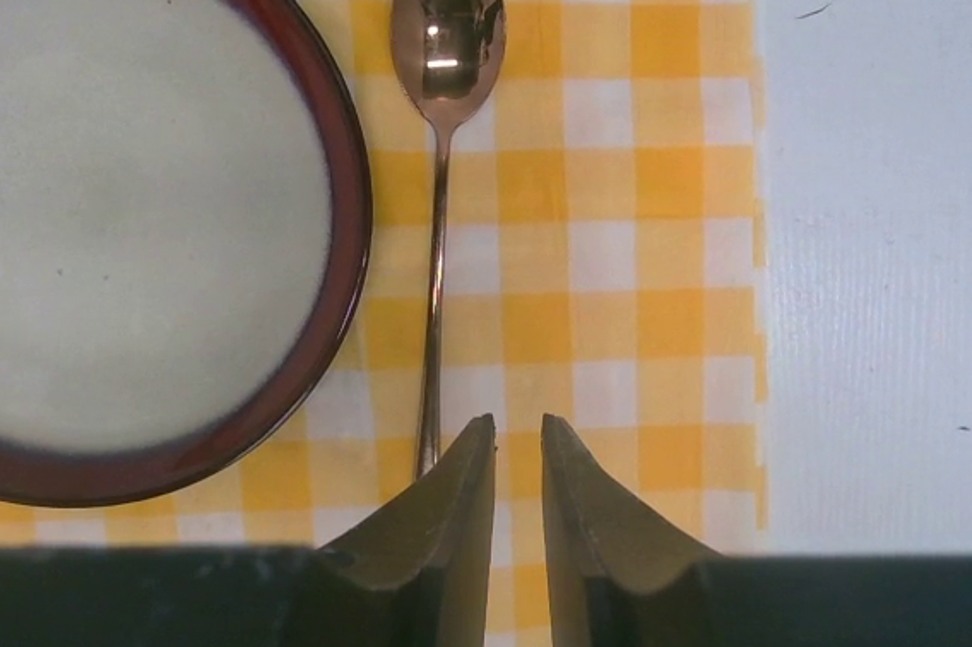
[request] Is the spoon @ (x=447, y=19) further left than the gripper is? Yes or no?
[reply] yes
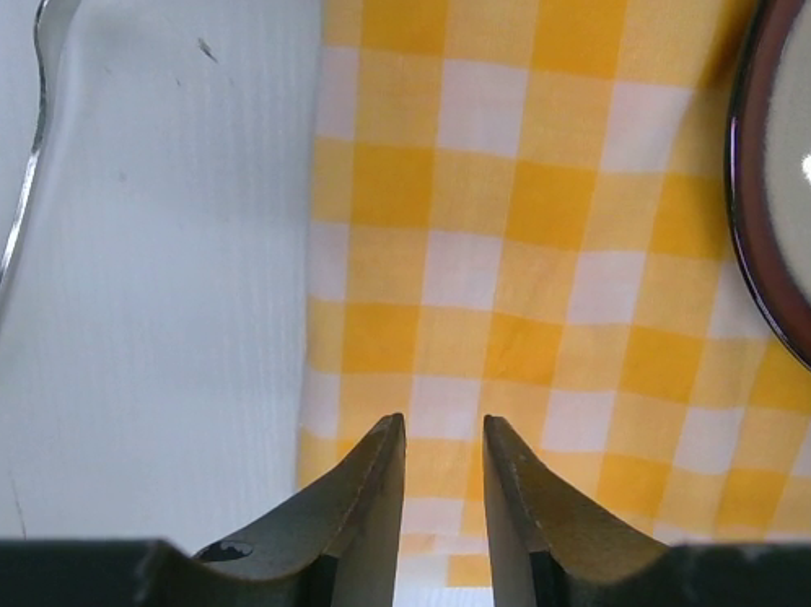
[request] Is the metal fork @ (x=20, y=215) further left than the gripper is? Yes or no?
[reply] yes
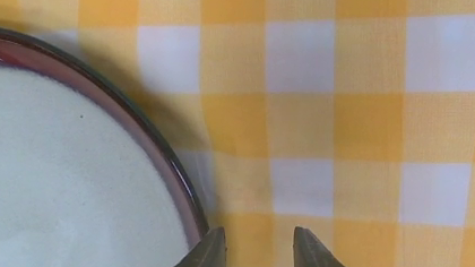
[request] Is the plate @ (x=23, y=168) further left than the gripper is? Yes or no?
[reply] yes
